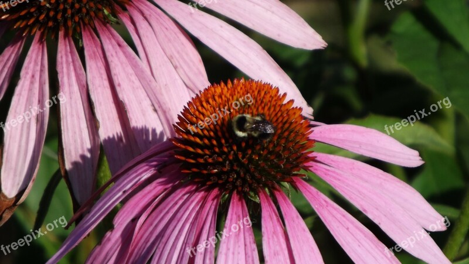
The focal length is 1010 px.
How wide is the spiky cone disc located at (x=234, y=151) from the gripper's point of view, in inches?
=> 1.4in
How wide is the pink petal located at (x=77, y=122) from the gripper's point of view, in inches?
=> 0.4in
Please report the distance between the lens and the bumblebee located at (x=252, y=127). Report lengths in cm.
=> 24.8cm
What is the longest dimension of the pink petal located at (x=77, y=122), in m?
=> 0.046m
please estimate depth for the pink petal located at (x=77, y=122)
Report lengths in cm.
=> 27.2cm
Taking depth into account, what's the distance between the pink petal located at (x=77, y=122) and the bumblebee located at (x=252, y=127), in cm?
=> 5.3cm
